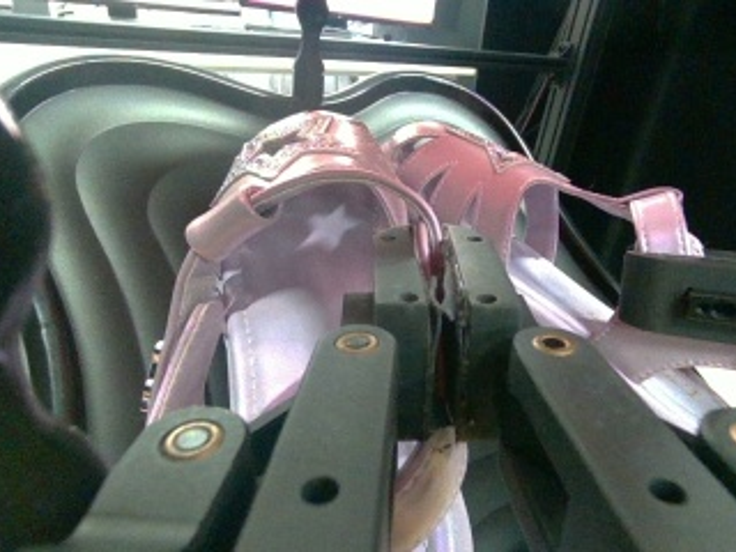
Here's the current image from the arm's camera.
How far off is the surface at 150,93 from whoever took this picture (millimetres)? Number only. 238
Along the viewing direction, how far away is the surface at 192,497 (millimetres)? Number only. 54
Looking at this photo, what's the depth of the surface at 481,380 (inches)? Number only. 3.3
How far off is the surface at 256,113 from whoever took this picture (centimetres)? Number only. 25.6
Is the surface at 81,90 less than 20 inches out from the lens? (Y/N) Y
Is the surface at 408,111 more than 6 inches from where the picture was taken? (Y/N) Y
